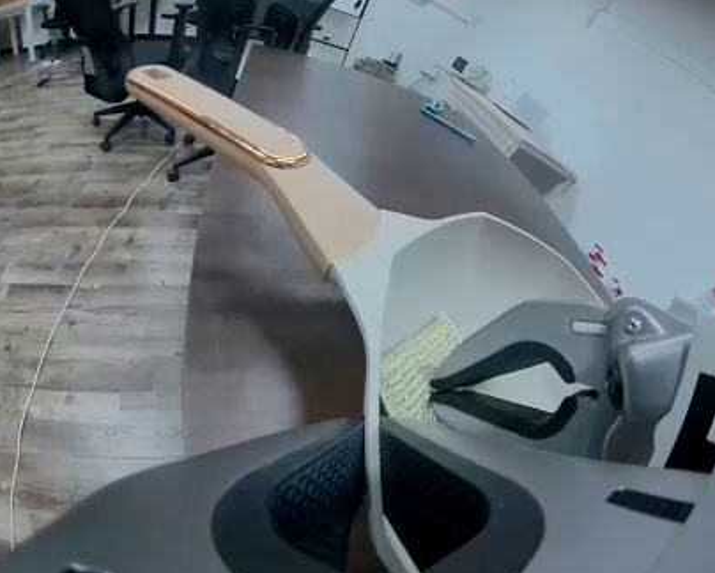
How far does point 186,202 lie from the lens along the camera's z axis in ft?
3.823

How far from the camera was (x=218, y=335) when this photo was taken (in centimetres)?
16.6

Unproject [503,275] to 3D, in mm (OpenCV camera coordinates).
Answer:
(127, -10, 215)

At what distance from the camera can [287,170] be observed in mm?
130

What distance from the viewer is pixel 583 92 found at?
1846mm

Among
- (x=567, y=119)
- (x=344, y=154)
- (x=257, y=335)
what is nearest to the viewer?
(x=257, y=335)

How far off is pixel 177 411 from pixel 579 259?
1192 millimetres

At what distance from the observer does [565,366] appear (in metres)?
0.104

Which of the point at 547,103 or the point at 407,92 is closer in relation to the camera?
the point at 407,92

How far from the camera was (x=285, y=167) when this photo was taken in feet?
0.426

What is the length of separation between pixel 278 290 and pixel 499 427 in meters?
0.174

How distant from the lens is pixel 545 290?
0.743 feet

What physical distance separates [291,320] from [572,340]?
6.81 inches

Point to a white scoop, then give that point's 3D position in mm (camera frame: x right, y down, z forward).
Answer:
(478, 269), at (101, -14, 211)

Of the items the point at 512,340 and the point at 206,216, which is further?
the point at 206,216

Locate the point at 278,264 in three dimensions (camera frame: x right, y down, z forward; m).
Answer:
(-0.065, -0.018, 0.215)

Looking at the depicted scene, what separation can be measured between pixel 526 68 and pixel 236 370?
410.0 cm

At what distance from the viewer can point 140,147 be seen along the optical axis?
49.77 inches
